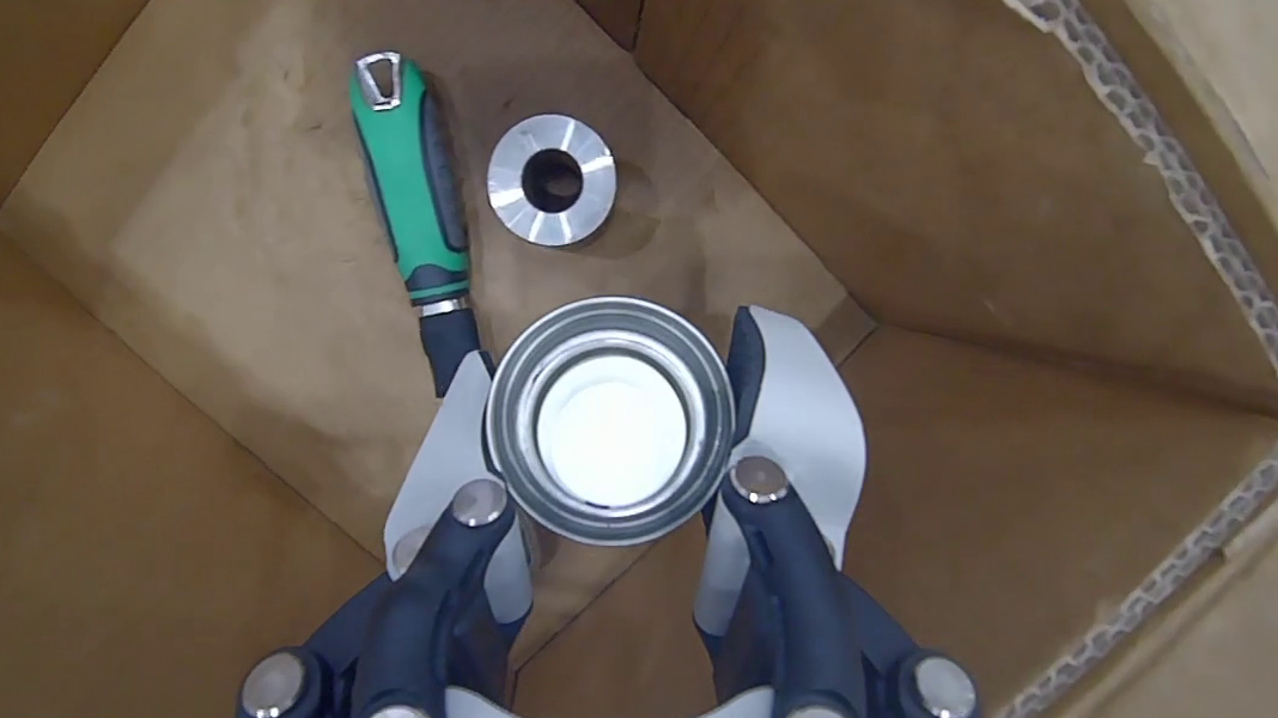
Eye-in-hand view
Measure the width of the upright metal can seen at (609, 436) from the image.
About 1.5 in.
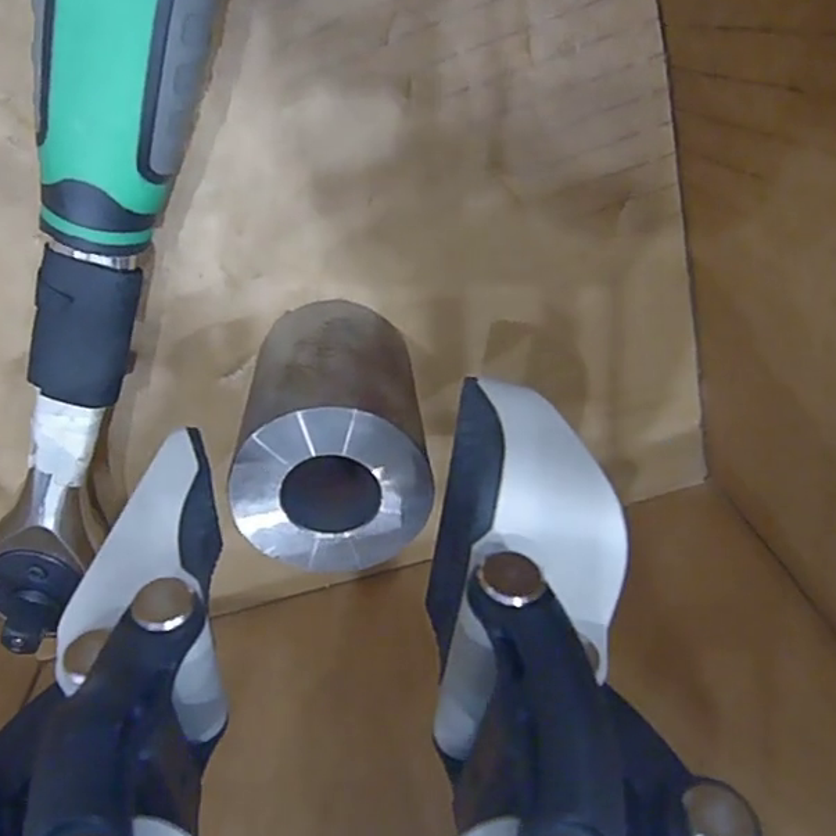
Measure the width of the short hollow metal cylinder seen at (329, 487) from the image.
About 1.3 in.
